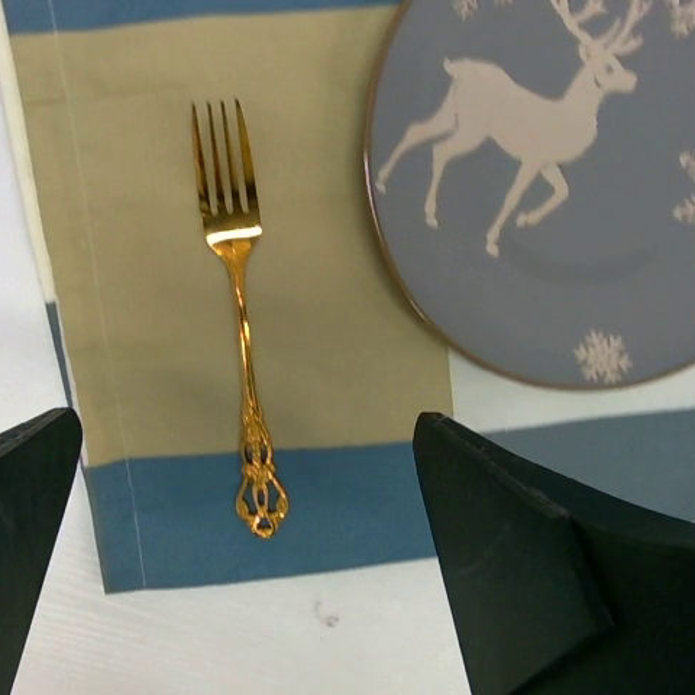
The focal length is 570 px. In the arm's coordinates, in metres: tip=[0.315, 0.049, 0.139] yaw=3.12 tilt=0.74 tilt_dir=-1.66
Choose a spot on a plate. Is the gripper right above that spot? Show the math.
Plate: pixel (563, 174)
Going straight down, the gripper lands at: (240, 356)
Gap right in the image ≈ 0.145 m
Gap up in the image ≈ 0.084 m
Image right, in the arm's axes = (cos(yaw), sin(yaw)) = (cos(3.12), sin(3.12)) = (-1.000, 0.022)
Image up, in the arm's axes = (-sin(yaw), cos(yaw)) = (-0.022, -1.000)
Move = gap right * image right + gap up * image up = 0.145 * (-1.000, 0.022) + 0.084 * (-0.022, -1.000) = (-0.147, -0.081) m
Goal = tip + move = (0.315, 0.049) + (-0.147, -0.081) = (0.168, -0.032) m
Distance to move = sqrt((-0.147)^2 + (-0.081)^2) = 0.168 m
Lined up (within 0.02 m)? 0.168 >= 0.02, so no
